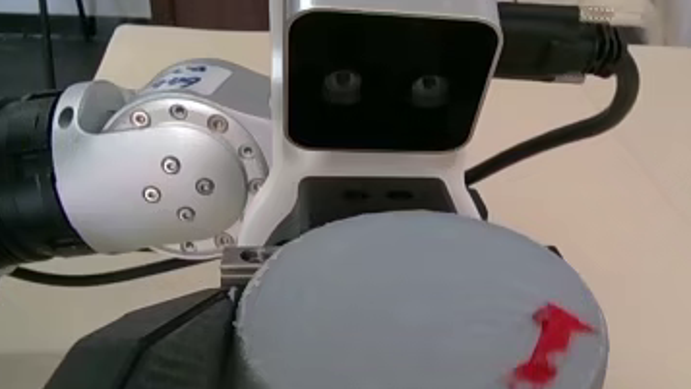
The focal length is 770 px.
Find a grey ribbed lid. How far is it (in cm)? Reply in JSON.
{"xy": [388, 329], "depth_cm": 9.1}
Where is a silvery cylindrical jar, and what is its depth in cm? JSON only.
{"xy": [422, 351], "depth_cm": 8.8}
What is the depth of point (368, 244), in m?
0.106
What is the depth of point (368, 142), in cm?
16.8
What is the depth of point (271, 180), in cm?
18.2
